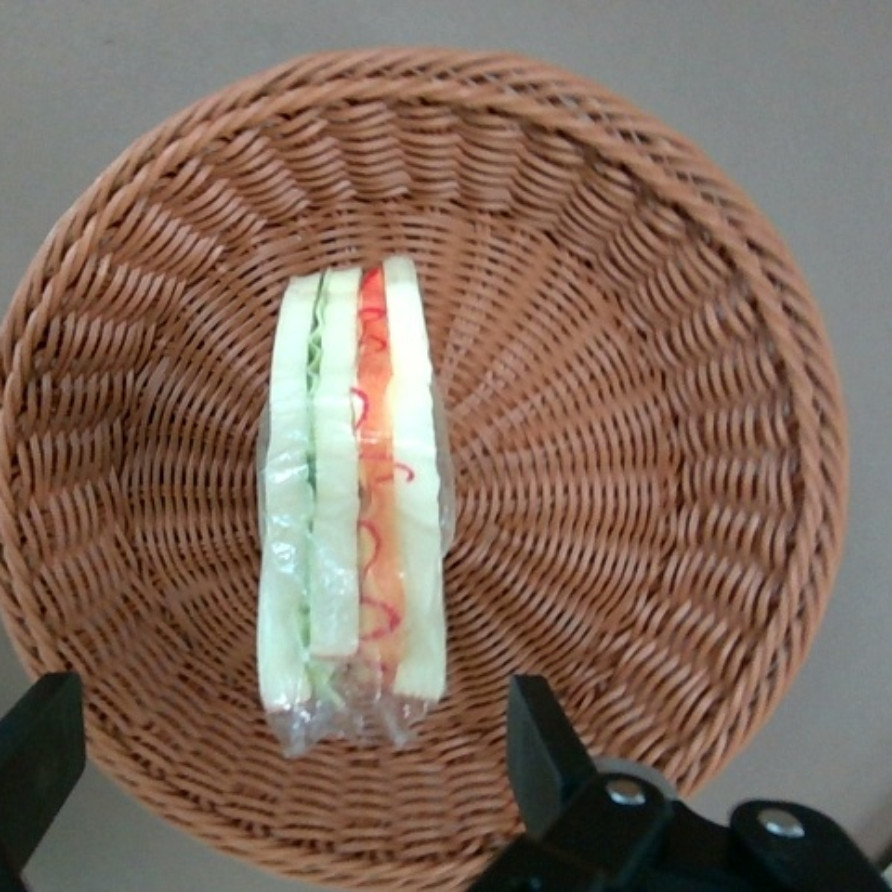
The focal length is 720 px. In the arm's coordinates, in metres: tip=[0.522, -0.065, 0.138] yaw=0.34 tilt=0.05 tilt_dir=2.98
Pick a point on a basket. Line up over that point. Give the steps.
Basket: pixel (629, 372)
Going straight down, the gripper lands at: (304, 670)
Offset right in the image ≈ 0.112 m
Offset up in the image ≈ 0.067 m
Image right, in the arm's axes = (cos(yaw), sin(yaw)) = (cos(0.34), sin(0.34)) = (0.943, 0.333)
Image up, in the arm's axes = (-sin(yaw), cos(yaw)) = (-0.333, 0.943)
Move = offset right · image right + offset up · image up = 0.112 · (0.943, 0.333) + 0.067 · (-0.333, 0.943) = (0.083, 0.100) m
Goal = tip + move = (0.522, -0.065) + (0.083, 0.100) = (0.605, 0.035) m
Length of the move = √(0.083² + 0.100²) = 0.130 m
Lined up already (within 0.02 m)? 0.130 ≥ 0.02, so no
